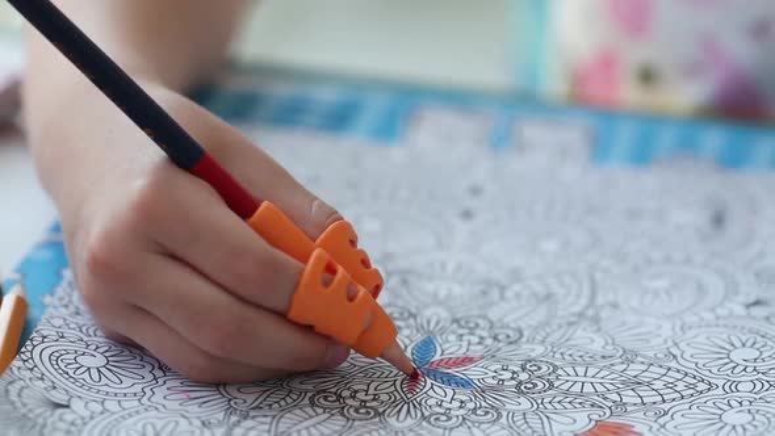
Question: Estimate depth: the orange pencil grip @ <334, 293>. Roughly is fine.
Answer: Close to 32 centimeters.

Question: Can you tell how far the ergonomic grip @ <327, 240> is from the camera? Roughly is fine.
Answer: Somewhere near 33 centimeters.

